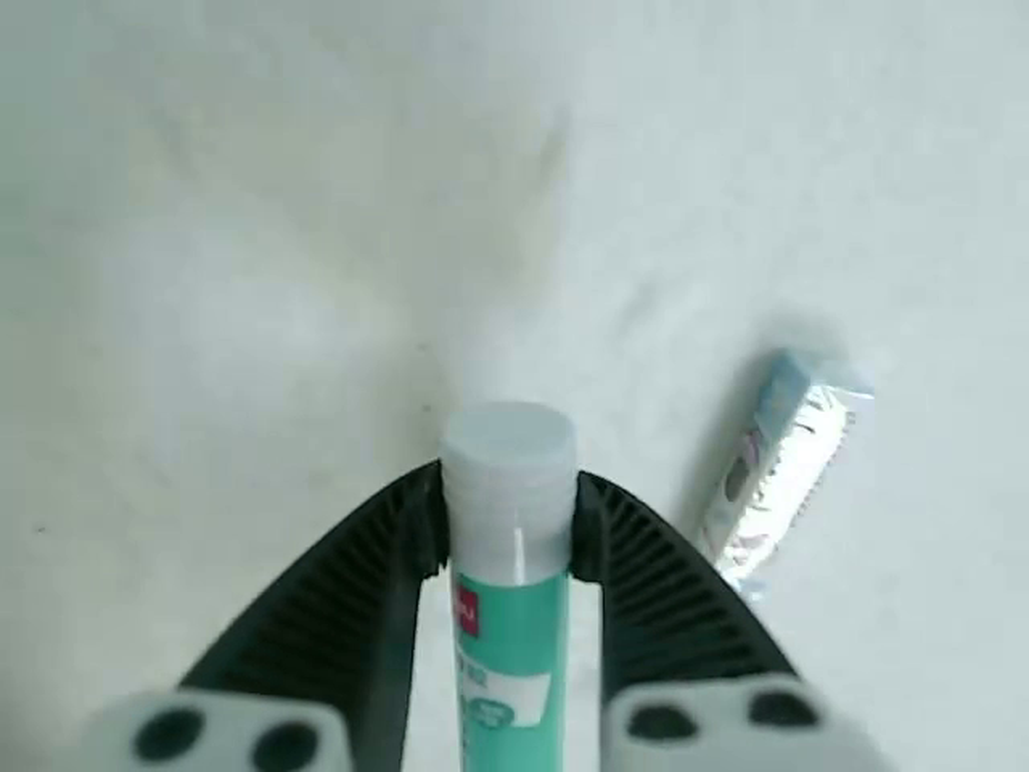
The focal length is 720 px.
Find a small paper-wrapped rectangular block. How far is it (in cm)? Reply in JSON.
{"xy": [780, 473], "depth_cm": 16.1}
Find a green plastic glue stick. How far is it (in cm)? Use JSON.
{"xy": [512, 603], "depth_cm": 12.4}
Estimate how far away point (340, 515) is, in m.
0.185
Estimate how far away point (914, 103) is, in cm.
13.8
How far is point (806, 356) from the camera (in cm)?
16.1
